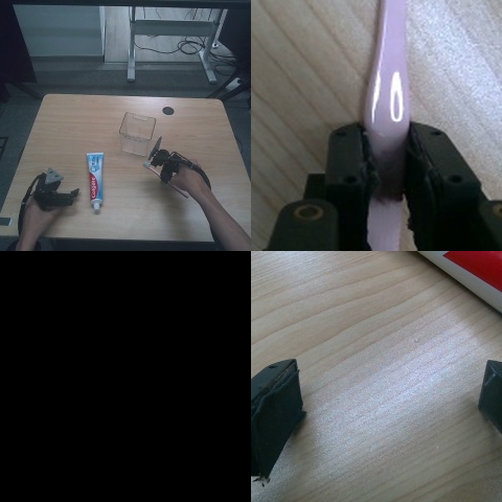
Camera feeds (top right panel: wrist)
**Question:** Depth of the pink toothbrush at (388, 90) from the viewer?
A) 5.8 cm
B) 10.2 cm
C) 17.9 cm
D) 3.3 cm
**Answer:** B)

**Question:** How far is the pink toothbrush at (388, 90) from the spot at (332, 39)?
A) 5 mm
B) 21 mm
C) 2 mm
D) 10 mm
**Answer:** B)

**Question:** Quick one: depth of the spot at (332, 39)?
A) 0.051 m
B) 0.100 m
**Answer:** B)

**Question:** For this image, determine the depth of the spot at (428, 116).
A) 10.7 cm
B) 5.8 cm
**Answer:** A)

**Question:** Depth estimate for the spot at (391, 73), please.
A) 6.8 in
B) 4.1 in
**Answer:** B)

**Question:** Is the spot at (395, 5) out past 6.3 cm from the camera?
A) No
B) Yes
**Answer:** B)

